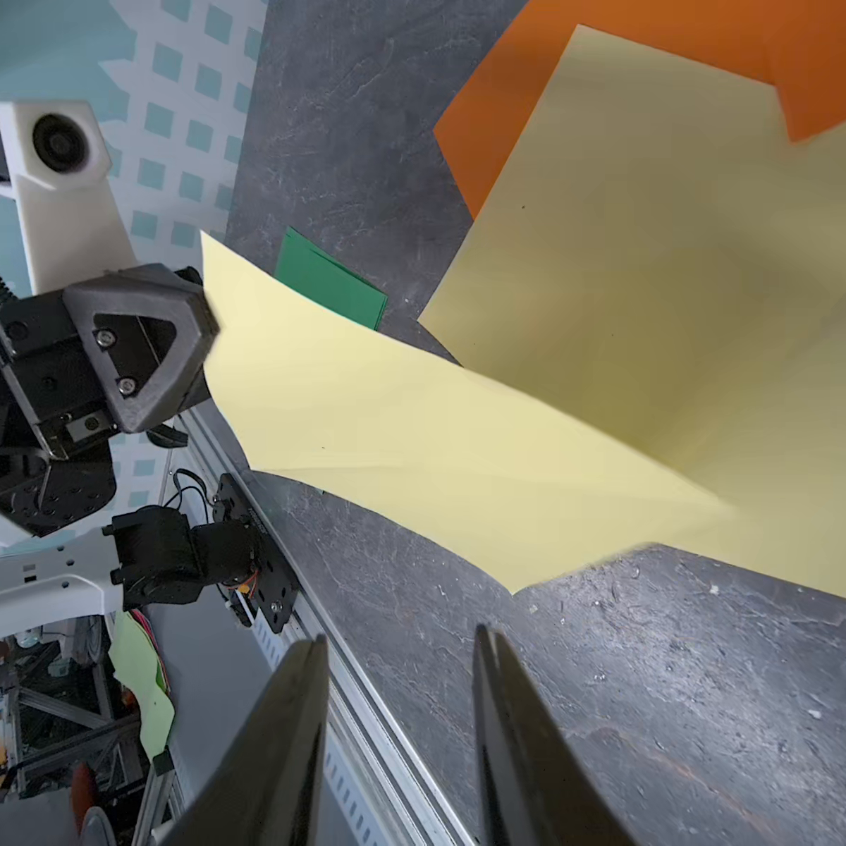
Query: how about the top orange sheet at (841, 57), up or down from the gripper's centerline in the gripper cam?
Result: up
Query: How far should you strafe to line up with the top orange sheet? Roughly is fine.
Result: right: 18 cm
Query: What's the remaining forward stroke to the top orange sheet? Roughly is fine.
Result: around 17 cm
